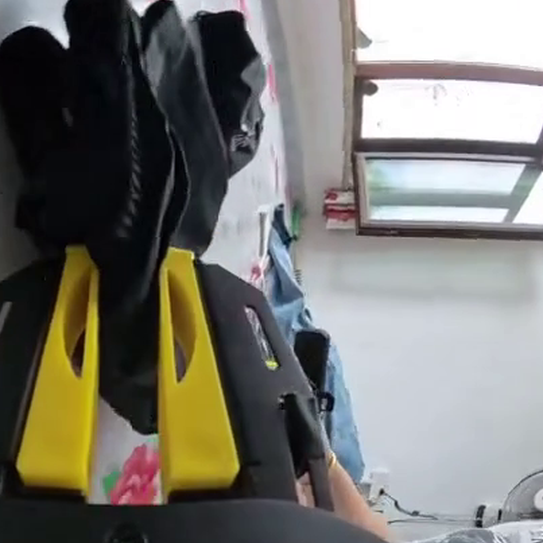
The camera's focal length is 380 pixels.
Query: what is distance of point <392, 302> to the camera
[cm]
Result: Around 276.1 cm.
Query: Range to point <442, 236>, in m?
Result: 2.644 m.
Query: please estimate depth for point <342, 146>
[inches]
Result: Approximately 98.2 in.
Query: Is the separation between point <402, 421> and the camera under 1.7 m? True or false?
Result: False.
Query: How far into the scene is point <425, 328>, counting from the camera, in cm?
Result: The camera is 266.0 cm from point <425, 328>.
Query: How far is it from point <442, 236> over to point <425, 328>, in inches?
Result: About 24.8 in apart.
